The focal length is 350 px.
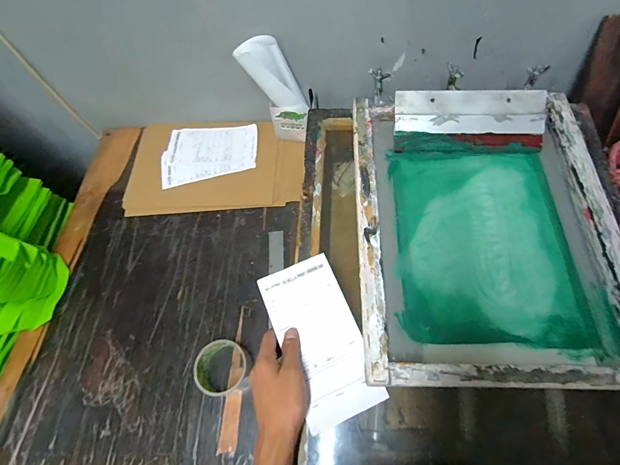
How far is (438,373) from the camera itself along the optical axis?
406mm

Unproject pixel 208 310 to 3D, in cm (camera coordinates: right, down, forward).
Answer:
(-18.9, 14.5, 68.2)

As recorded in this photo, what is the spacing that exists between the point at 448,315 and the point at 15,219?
881 mm

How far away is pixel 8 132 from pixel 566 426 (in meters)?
1.262

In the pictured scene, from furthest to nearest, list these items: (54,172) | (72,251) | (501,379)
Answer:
(54,172)
(72,251)
(501,379)

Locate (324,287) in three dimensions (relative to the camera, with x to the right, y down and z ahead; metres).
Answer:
(0.022, 0.078, 0.509)

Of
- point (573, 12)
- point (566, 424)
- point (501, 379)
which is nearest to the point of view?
point (501, 379)

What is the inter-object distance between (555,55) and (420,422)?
69.6cm

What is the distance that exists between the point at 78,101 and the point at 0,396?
0.623m

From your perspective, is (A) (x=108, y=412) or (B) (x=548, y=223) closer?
(B) (x=548, y=223)

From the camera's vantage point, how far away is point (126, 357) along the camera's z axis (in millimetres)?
663

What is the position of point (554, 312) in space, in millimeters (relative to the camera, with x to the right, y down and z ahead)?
(329, 108, 452)

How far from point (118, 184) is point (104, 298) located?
0.270 meters

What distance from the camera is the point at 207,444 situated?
1.927 ft

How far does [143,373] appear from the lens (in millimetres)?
649

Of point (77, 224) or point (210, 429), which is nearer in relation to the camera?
point (210, 429)

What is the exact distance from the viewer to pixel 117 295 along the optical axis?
0.710 metres

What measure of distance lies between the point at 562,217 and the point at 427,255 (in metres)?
0.225

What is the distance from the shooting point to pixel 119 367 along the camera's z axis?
2.151 ft

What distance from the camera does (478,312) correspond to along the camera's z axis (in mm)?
463

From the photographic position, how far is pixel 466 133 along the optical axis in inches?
21.96

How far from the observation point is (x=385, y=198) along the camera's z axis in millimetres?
539

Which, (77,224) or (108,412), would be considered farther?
(77,224)
